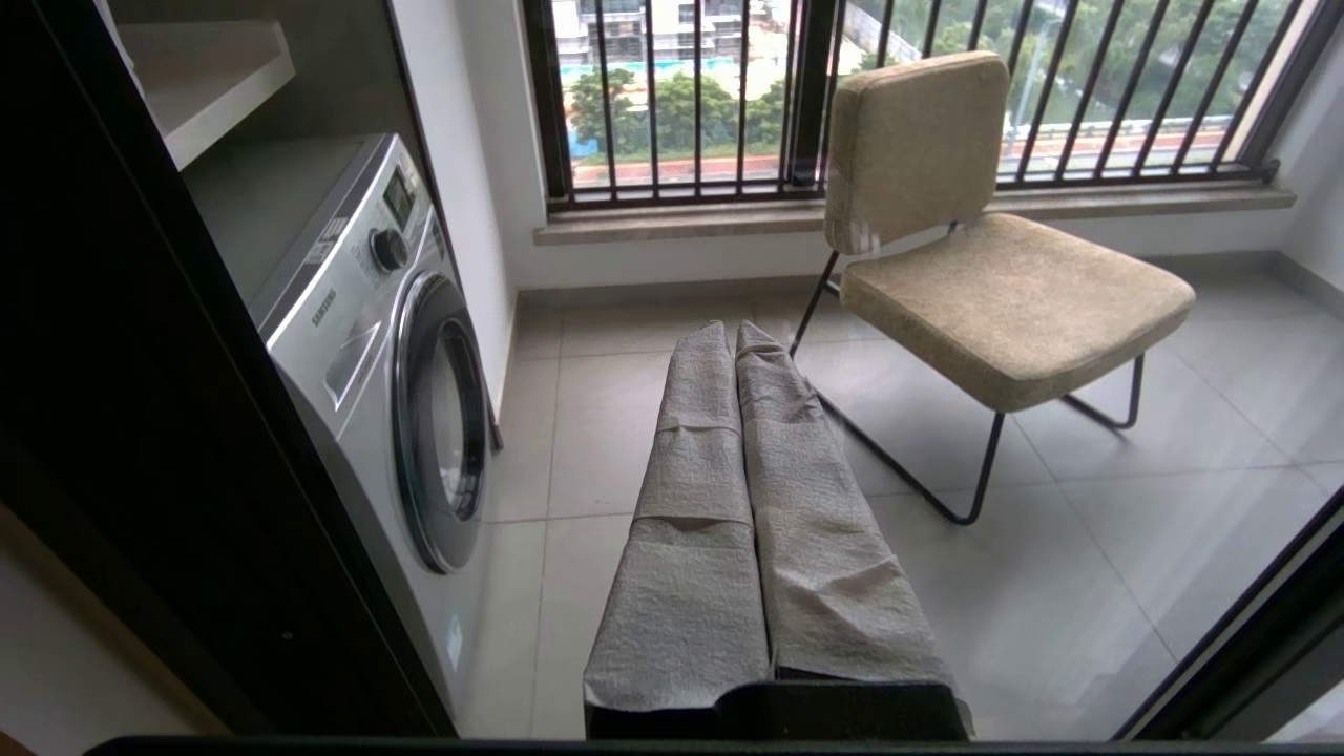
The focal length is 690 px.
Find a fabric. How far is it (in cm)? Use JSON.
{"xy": [1024, 308], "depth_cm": 142.4}
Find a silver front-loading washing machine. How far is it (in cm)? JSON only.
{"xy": [315, 208], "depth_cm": 87.1}
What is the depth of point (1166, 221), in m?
2.10
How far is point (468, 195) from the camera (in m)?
1.54
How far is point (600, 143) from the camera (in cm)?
194.2
